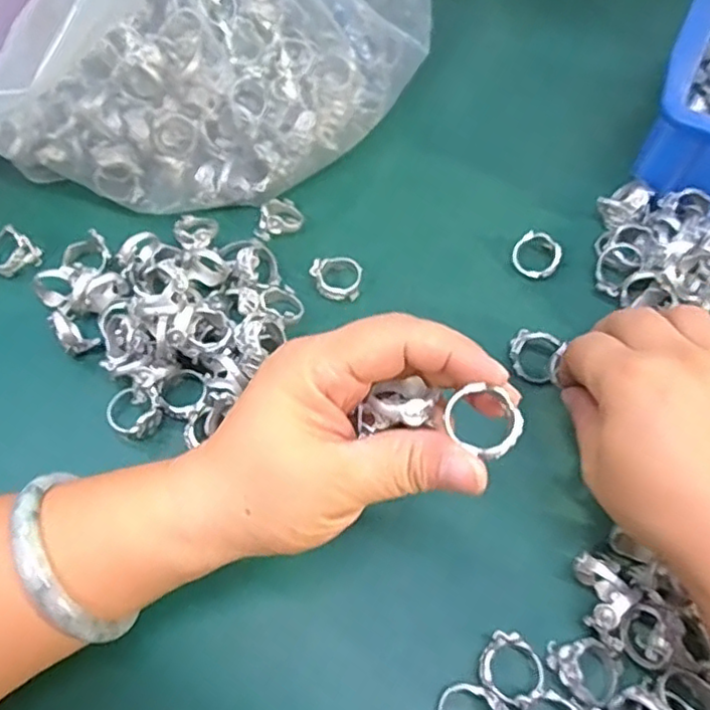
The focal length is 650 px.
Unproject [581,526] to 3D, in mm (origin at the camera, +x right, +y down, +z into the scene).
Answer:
(106, 80, 309)

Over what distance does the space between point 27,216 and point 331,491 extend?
27.5cm

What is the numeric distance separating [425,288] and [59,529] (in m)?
0.23

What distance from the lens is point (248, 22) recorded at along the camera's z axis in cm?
38.4

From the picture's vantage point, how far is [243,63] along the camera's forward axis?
37.2 cm

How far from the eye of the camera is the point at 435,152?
416 mm

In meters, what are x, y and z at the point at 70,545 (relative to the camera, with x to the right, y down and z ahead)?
(-0.101, 0.068, 0.223)

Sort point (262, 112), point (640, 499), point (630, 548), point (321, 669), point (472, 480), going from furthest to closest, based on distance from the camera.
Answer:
1. point (262, 112)
2. point (630, 548)
3. point (321, 669)
4. point (640, 499)
5. point (472, 480)

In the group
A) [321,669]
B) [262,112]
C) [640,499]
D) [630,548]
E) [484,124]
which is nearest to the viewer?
[640,499]

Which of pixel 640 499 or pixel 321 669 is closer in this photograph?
pixel 640 499

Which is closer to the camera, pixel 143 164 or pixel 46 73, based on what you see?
pixel 46 73

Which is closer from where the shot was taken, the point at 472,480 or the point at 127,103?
the point at 472,480

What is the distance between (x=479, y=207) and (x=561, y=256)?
0.191 feet

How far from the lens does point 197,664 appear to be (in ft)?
0.89

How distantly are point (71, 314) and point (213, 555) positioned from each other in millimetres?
183

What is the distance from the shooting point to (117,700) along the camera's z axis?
0.26 metres

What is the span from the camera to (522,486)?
1.041 ft

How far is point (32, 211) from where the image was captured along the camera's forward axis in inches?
14.76

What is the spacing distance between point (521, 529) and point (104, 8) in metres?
0.29

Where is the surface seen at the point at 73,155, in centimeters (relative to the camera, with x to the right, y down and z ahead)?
(-16.4, -11.7, 36.8)

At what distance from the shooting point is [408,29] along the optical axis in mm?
432

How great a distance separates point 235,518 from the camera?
0.22 m

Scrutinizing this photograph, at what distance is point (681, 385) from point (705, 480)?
0.117 feet
